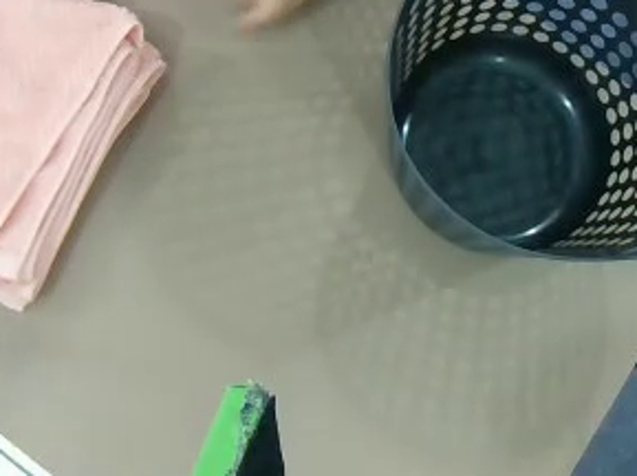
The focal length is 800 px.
<question>The spot at pixel 42,406: more than 100 centimeters from the lens or not? Reply YES or NO.</question>
<answer>NO.</answer>
<question>What distance separates the spot at pixel 142,71 from the camera, in cm?</question>
<answer>68.0 centimeters.</answer>
<question>How distant is the spot at pixel 486,417 from the spot at pixel 265,142, in cm?</question>
<answer>31.1 centimeters.</answer>
<question>Depth reading at the spot at pixel 265,142, in cm?</question>
<answer>70.6 centimeters.</answer>
<question>Please report the distance between the lens and the spot at pixel 60,280. Answer in cm.</question>
<answer>68.3 centimeters.</answer>
